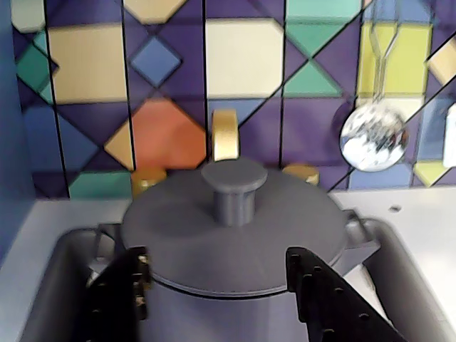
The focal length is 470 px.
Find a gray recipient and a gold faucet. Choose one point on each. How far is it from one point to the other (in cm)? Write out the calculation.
Gray recipient: pixel (236, 313), depth ≈ 16.4 cm
Gold faucet: pixel (225, 135), depth ≈ 27.6 cm
Gap in the image plane ≈ 7.2 cm
Depth gap = 27.6 - 16.4 = 11.2 cm
Total distance = sqrt(gap in the image plane^2 + depth gap^2) = sqrt(7.2^2 + 11.2^2) = 13.3 cm
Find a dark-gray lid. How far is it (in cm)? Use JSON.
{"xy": [179, 236], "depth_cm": 18.5}
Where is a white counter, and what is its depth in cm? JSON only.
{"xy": [420, 229], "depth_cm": 33.3}
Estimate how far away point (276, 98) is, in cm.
33.9
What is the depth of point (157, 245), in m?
0.181
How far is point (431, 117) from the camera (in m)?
0.361
